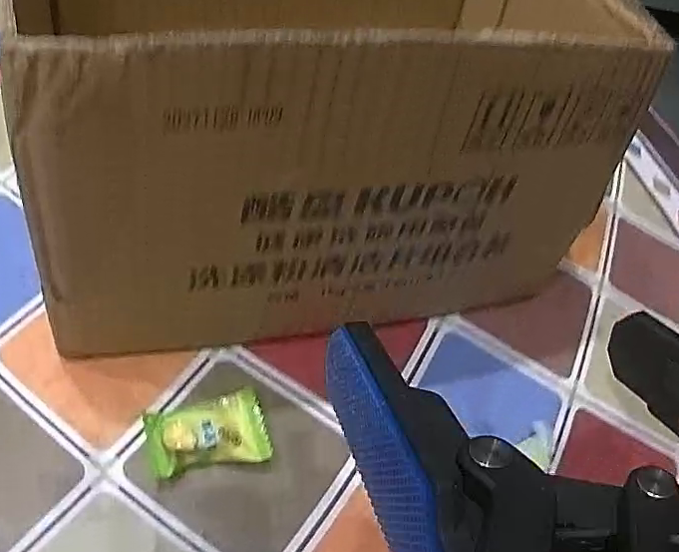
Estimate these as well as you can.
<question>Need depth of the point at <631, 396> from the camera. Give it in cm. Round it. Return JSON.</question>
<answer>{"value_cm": 28}</answer>
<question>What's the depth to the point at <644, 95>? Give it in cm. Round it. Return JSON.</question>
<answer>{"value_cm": 21}</answer>
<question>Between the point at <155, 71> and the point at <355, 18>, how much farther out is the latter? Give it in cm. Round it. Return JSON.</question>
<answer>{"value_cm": 17}</answer>
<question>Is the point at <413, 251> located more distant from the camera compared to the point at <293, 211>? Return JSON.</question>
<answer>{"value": true}</answer>
